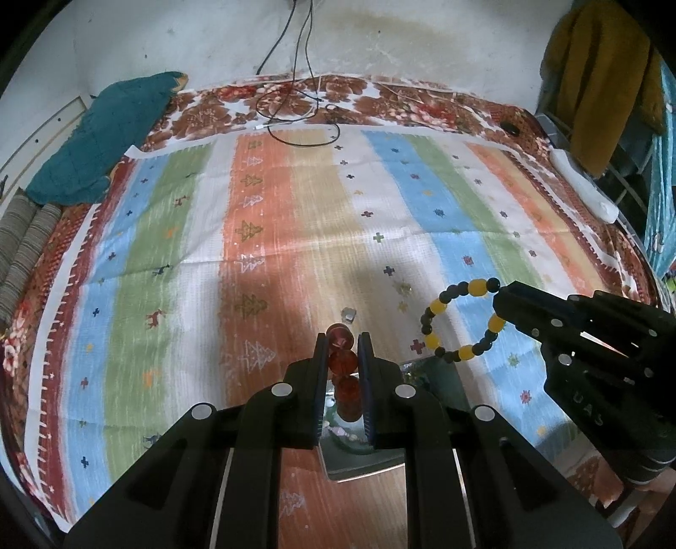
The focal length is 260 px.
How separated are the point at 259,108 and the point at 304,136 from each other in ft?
0.76

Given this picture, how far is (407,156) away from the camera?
1.834 ft

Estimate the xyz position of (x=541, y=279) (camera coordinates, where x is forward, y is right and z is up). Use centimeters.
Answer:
(39.0, 38.1, -0.1)

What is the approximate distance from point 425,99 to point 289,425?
3.407ft

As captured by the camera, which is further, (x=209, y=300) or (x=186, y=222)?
(x=186, y=222)

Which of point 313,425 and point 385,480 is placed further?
point 385,480

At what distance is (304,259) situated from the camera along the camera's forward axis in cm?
35.7

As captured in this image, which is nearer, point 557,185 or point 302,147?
point 302,147

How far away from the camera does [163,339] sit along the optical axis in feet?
0.86

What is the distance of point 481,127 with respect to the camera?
75.7 centimetres

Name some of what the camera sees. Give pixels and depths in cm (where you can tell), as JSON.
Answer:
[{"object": "red bead bracelet", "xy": [341, 363]}, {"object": "teal quilt", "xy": [102, 135]}, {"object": "white pillow", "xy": [584, 188]}, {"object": "floral bedsheet", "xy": [380, 101], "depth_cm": 72.1}, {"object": "metal tray", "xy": [362, 461], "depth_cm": 21.7}, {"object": "striped cloth", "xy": [295, 220], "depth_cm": 39.8}]

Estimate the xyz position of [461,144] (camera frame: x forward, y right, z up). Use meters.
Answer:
(0.664, 0.367, 0.414)

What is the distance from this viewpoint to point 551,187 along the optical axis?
0.65m

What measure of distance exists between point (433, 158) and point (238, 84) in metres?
0.73

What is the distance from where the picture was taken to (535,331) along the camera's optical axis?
112 millimetres

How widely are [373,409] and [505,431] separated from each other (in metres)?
0.04

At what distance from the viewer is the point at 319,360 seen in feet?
0.32

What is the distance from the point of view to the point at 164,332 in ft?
0.88
